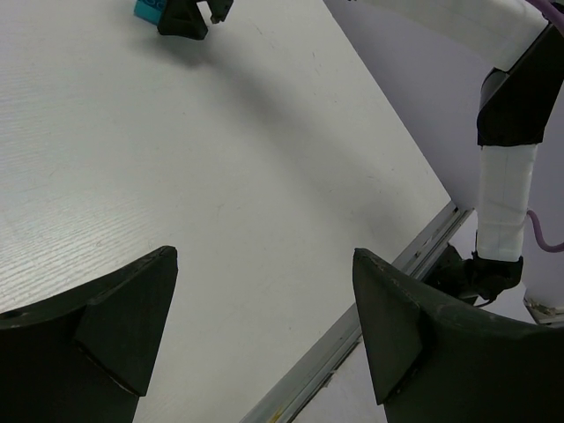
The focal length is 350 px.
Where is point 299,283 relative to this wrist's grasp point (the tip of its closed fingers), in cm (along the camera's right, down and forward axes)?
(3.7, 7.3, 30.5)

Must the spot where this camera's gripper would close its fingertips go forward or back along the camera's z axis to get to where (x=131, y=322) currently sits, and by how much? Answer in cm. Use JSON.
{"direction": "back", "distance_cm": 4.4}

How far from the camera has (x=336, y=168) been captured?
58.9 centimetres

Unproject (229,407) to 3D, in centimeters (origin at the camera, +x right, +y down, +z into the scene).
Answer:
(-4.6, 19.5, 34.8)

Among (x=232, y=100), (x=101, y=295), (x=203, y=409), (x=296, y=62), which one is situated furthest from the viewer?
(x=296, y=62)

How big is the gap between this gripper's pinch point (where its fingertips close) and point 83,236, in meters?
0.257

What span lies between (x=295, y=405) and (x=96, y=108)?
1.328ft

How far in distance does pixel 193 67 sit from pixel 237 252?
0.276 metres

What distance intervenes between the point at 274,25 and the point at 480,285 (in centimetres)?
57.9

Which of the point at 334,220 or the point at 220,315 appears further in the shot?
the point at 334,220

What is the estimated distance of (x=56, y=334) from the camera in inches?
2.76

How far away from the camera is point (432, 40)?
739 mm

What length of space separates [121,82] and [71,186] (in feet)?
0.505

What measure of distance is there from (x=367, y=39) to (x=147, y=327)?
0.885 metres

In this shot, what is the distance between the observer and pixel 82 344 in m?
0.079

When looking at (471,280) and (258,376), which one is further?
(471,280)

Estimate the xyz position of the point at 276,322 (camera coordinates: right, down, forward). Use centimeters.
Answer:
(0.1, 12.8, 41.5)

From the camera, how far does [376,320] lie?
0.367ft

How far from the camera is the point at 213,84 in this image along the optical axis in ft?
1.653

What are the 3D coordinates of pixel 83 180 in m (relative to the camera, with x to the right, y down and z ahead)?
(-0.197, -0.036, 0.352)

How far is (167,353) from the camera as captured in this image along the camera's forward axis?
335mm

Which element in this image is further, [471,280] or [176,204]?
[471,280]

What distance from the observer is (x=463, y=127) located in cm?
76.5

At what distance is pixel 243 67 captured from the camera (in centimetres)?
55.5

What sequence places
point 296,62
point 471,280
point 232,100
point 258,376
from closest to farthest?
point 258,376, point 232,100, point 471,280, point 296,62

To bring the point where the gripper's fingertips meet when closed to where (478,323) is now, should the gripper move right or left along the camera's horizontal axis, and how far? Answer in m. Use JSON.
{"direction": "right", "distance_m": 0.046}

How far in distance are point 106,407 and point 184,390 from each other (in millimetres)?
272
